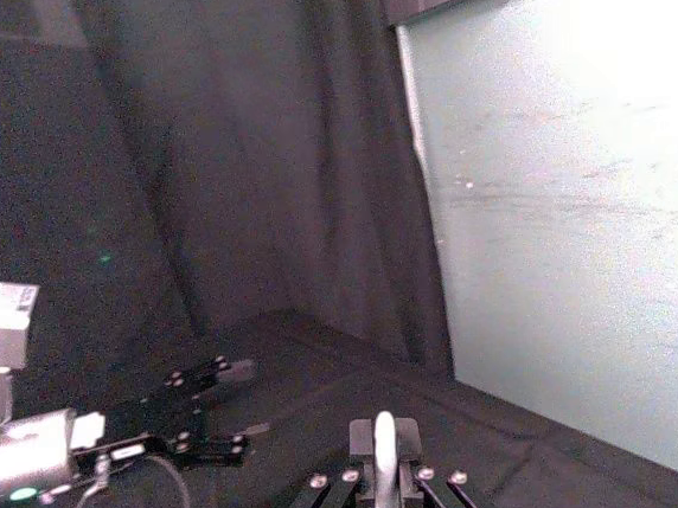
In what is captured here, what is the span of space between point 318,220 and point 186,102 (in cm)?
31.3

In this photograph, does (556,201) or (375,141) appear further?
(375,141)

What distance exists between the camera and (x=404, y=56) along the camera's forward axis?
85.9 cm

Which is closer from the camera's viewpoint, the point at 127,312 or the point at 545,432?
the point at 545,432

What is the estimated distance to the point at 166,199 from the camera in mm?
811

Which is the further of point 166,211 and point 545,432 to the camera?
point 166,211

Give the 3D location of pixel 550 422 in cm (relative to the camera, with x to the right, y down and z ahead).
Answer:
(21.3, 16.9, 45.9)

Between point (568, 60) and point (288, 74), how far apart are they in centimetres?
45.9

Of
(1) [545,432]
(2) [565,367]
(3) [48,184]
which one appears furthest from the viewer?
(2) [565,367]

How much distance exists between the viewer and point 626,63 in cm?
58.4

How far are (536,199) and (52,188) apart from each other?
756 millimetres

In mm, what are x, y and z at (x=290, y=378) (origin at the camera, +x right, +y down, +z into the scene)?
(-67, 174, 652)

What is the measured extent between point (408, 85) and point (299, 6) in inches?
9.37

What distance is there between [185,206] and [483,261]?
21.67 inches

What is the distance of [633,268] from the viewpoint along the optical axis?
65.2 cm

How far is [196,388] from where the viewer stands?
1.383 ft

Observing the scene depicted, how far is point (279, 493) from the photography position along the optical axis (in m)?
0.45

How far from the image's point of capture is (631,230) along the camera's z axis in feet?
2.10

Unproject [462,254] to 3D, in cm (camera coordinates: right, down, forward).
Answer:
(24.1, 0.0, 90.3)

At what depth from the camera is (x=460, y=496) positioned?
0.12 metres

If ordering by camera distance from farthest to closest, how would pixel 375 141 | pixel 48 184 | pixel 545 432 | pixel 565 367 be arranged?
pixel 375 141 → pixel 565 367 → pixel 48 184 → pixel 545 432

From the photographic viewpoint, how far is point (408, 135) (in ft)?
2.88

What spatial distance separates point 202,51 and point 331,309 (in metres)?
0.53
